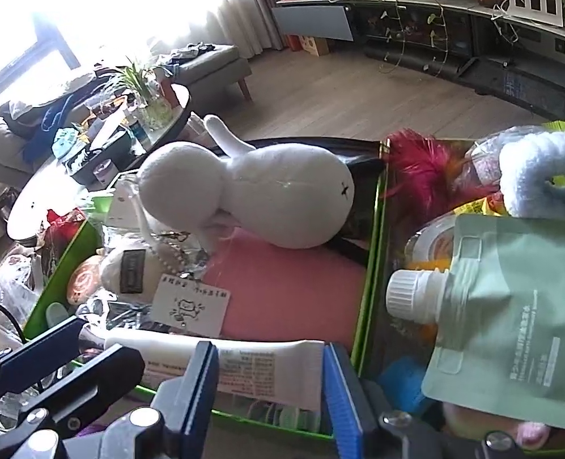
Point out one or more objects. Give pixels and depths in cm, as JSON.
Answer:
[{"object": "green pouch", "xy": [552, 326], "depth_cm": 10.3}]

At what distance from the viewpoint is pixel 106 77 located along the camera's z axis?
4.181 feet

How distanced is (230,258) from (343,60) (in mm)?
1979

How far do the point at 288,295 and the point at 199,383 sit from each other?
0.106 metres

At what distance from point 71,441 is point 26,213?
3.708 feet

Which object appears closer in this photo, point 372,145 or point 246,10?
point 372,145

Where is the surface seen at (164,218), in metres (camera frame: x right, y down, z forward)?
(-0.068, -0.007, 0.193)

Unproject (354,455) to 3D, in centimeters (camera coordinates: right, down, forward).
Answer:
(1.7, 5.1, 6.6)

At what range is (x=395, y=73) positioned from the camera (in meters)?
1.561

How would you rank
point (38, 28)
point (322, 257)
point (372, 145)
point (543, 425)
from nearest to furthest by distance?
point (543, 425) → point (322, 257) → point (372, 145) → point (38, 28)

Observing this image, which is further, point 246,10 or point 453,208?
point 246,10

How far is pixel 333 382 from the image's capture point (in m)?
0.095

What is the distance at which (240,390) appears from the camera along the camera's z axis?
122 millimetres

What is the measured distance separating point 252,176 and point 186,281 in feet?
0.232

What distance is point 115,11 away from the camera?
1.784 m

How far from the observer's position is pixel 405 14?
1.284 metres

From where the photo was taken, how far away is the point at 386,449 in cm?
6.5

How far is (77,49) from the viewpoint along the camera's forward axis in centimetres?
180.3
